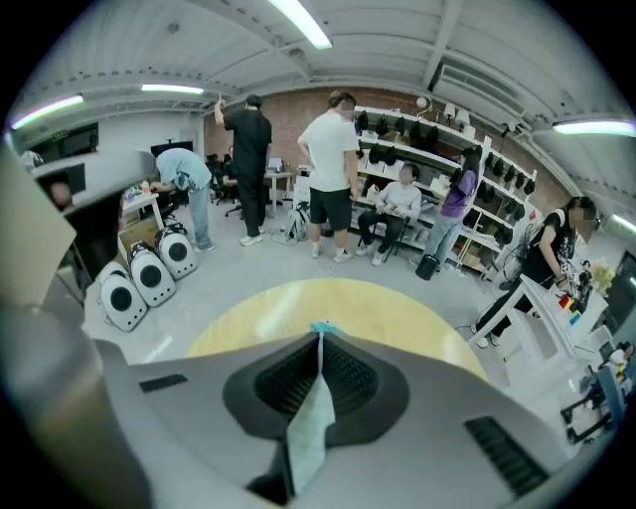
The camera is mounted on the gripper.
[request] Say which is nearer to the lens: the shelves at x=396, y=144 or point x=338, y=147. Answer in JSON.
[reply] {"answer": "point x=338, y=147"}
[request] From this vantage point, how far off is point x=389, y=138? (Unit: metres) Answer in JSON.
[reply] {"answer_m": 1.638}
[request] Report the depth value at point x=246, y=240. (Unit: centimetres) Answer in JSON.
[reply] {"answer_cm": 185.5}
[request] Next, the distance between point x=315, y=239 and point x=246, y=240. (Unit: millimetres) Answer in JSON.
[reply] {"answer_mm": 918}
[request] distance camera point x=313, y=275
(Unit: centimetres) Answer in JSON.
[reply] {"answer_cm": 155.9}
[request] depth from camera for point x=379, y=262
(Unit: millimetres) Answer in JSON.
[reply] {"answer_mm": 1820}
